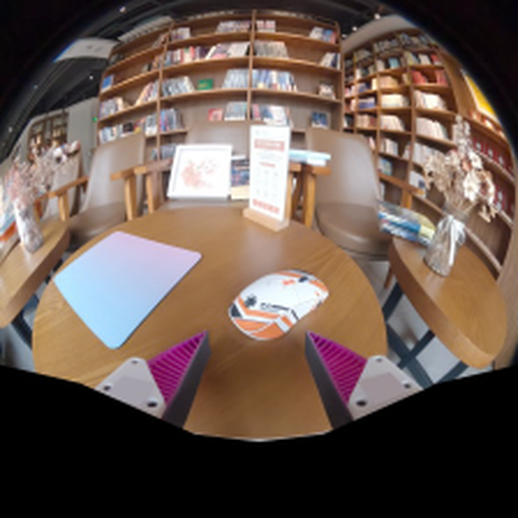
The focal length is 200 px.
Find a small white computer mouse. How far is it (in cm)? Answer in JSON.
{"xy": [271, 304], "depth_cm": 20.4}
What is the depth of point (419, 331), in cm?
73.2
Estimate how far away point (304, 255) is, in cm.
34.4
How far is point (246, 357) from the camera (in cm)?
18.6
